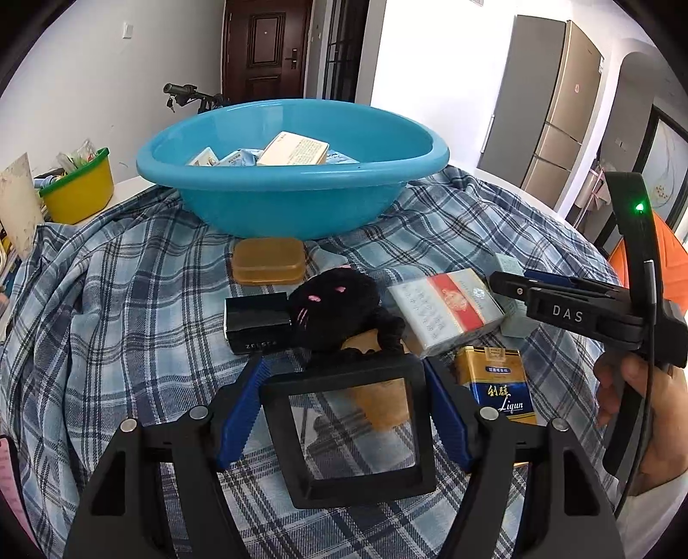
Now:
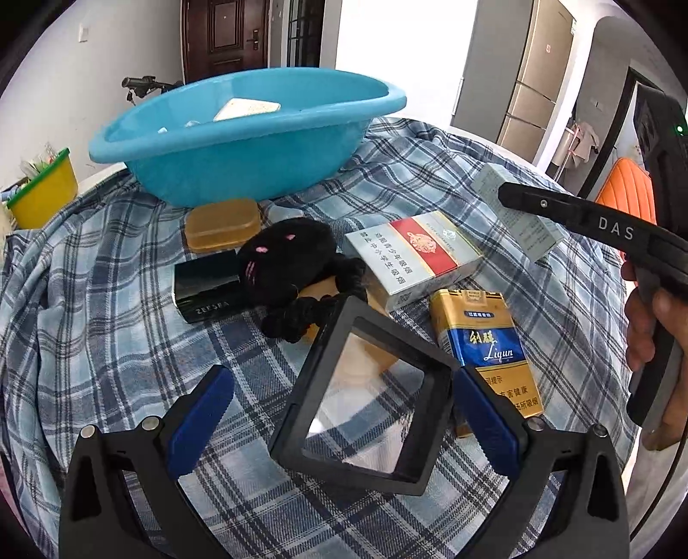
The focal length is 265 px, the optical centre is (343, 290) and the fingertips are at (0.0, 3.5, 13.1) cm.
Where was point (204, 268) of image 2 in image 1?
[255, 307]
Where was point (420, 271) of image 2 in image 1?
[451, 328]
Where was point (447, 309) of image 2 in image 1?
[471, 364]
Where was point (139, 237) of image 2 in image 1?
[181, 257]
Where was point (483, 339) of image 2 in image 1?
[499, 393]
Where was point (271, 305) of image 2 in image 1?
[316, 350]
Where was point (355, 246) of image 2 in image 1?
[395, 299]
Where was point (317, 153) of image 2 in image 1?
[365, 204]
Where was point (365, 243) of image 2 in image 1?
[405, 298]
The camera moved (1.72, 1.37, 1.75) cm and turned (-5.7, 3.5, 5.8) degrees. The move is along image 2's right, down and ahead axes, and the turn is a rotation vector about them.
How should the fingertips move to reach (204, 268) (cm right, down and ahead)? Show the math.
Same point in image 1: (255, 307)
Lens distortion: too large to triangulate
Estimated depth ≈ 13.6 cm
Right of the camera ≈ -8.0 cm
Down from the camera ≈ -1.3 cm
Offset = (right, down, depth) − fingertips = (-8.0, -1.3, 13.6) − (0.0, 3.5, 13.1) = (-8.0, -4.8, 0.5) cm
If I closed now, would that point be between the fingertips? no
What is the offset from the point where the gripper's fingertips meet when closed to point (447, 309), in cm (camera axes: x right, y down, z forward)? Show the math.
Same point in image 1: (471, 364)
Lens distortion: too large to triangulate
Estimated depth ≈ 14.7 cm
Right of the camera ≈ 6.1 cm
Down from the camera ≈ 1.1 cm
Offset = (right, down, depth) − fingertips = (6.1, 1.1, 14.7) − (0.0, 3.5, 13.1) = (6.1, -2.4, 1.6) cm
If I closed now, would that point be between the fingertips? no
